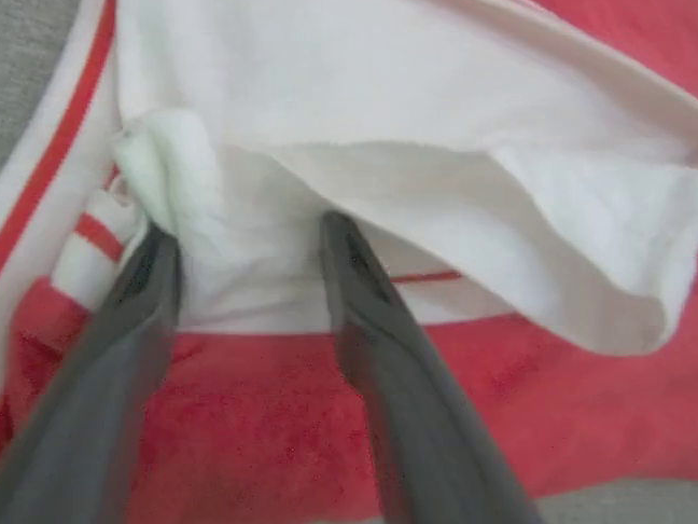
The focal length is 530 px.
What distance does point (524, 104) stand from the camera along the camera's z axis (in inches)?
5.82

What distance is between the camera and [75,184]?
92 millimetres

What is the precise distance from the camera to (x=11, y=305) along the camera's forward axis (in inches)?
3.32

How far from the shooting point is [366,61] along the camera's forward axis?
12.7 centimetres

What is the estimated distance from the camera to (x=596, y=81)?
0.514 ft

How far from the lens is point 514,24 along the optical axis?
146 mm

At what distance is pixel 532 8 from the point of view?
146 millimetres

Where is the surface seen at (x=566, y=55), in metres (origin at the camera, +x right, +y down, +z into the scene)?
(0.059, -0.057, 0.152)

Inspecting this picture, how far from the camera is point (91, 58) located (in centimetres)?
9.5

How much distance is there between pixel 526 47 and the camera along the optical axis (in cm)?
15.0

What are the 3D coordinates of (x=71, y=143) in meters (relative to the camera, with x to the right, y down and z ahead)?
(-0.053, -0.023, 0.092)

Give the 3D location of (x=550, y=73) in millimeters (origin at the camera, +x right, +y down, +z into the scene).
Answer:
(55, -52, 152)
